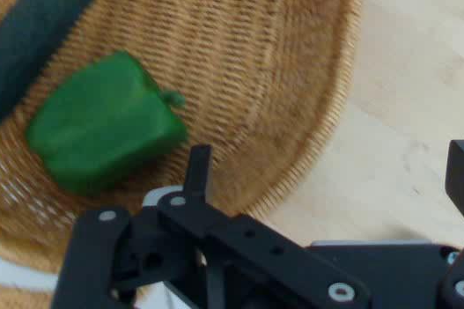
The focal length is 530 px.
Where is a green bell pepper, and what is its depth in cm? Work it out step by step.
Location: (104, 121)
Endpoints: (41, 160), (160, 89)
Apparent size = sqrt((160 - 41)^2 + (160 - 89)^2) = 139 px
Physical size: about 7.6 cm
Distance from the camera = focal length * physical size / apparent size = 530 * 7.6 / 139 = 29.0 cm
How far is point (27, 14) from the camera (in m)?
0.32
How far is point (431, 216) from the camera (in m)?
0.33
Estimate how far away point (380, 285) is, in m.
0.10
